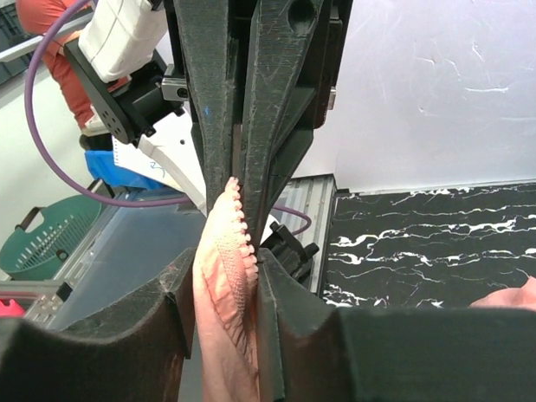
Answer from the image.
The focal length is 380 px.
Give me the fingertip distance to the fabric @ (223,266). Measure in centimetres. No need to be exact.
about 4 cm

